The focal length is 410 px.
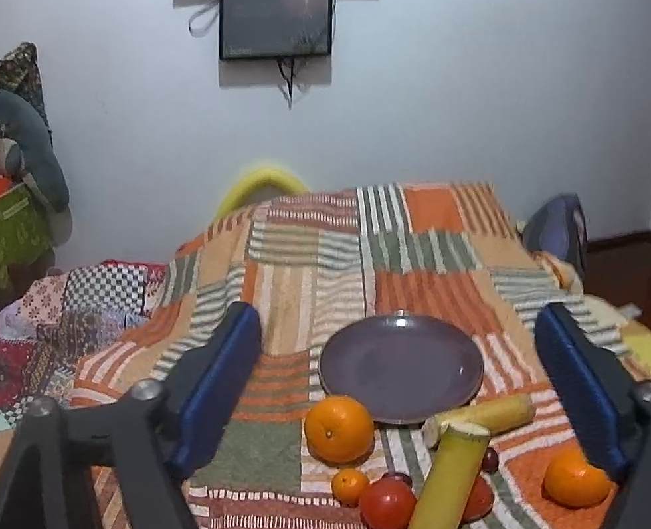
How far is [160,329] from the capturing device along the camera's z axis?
622 millimetres

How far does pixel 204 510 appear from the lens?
1.015 ft

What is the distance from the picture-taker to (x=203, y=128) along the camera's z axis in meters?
1.401

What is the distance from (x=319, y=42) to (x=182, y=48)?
0.509 metres

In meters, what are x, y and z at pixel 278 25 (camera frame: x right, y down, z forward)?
(-0.186, -0.781, 1.194)

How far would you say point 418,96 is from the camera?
1.424 m

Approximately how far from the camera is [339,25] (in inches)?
50.37

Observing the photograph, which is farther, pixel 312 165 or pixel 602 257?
pixel 602 257

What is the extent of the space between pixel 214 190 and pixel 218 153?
0.465ft

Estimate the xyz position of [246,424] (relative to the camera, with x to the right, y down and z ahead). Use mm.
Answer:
(-91, 176, 420)

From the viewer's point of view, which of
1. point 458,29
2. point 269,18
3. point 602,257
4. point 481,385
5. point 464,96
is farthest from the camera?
point 602,257

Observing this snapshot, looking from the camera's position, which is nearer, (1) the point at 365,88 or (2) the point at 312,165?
(1) the point at 365,88

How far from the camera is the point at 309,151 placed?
1484mm

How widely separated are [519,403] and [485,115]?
55.72 inches

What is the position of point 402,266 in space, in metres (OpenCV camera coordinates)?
(0.130, 0.003, 0.687)

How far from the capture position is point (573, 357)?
0.307 feet

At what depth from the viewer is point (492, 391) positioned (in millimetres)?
422

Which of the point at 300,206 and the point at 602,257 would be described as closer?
the point at 300,206

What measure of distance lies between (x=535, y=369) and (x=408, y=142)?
122.8 cm

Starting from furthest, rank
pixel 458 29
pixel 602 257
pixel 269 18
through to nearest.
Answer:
pixel 602 257 > pixel 458 29 > pixel 269 18

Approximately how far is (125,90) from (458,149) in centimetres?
133.7

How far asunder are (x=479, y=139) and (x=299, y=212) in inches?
42.36

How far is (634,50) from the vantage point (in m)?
1.373
